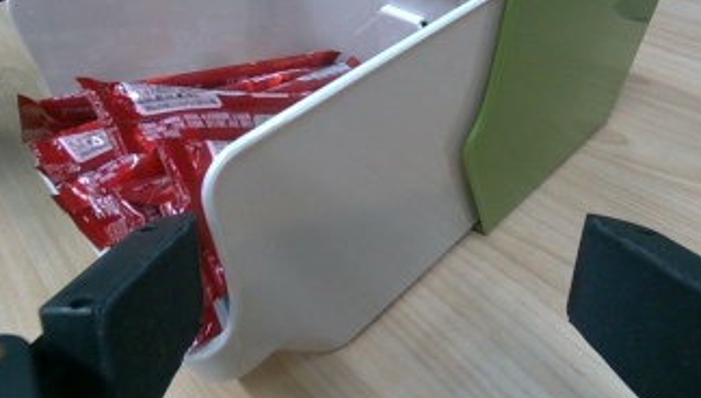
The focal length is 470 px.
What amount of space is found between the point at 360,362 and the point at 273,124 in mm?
111

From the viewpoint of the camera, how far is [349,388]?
16.9 cm

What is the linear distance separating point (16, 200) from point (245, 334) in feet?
0.682

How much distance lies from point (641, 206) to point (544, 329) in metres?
0.089

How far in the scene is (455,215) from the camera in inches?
7.41

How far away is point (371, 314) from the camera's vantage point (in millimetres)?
181

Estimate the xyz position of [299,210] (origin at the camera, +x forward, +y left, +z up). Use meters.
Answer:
(0.118, 0.013, -0.003)

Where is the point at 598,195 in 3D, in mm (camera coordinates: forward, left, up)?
(231, -120, 1)

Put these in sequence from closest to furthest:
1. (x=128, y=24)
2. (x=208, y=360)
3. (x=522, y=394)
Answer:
(x=208, y=360), (x=522, y=394), (x=128, y=24)

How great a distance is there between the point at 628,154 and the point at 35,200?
0.319 meters

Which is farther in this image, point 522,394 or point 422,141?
point 522,394

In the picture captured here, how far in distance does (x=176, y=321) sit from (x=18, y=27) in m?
0.142

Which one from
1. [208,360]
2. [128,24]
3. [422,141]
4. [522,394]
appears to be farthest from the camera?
[128,24]

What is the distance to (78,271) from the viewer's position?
215 millimetres

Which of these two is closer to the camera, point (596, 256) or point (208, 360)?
point (596, 256)

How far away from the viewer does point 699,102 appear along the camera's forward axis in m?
0.280

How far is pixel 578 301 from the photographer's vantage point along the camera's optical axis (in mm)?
96

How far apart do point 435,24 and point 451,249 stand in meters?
0.116

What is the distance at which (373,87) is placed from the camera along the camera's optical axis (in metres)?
0.113

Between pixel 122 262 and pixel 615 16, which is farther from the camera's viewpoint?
pixel 615 16

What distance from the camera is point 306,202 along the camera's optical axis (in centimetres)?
11.9

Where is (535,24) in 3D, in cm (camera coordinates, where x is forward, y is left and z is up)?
(14.4, -5.6, 5.2)

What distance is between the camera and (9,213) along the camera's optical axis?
245mm
